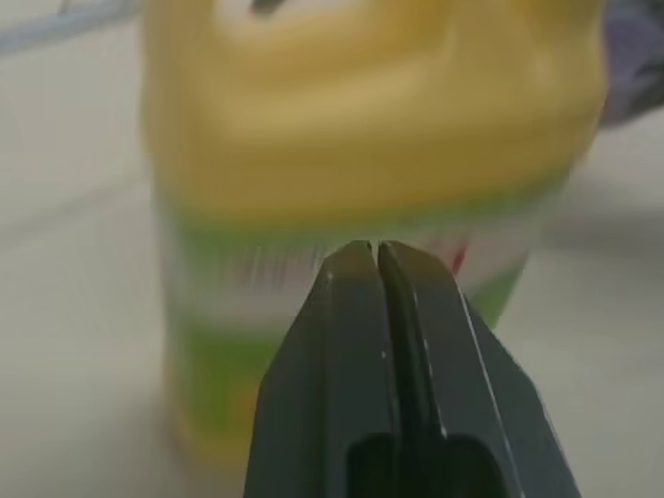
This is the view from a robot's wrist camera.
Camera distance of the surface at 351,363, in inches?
Somewhere near 2.5 inches.
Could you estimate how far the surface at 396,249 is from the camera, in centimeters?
The surface at 396,249 sits about 8.4 centimeters away.
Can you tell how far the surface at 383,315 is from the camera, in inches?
Roughly 2.8 inches.
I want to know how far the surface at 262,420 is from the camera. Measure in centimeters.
6.3 centimeters from the camera.
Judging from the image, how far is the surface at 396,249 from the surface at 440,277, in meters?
Close to 0.010 meters.
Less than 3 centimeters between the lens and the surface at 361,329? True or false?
false
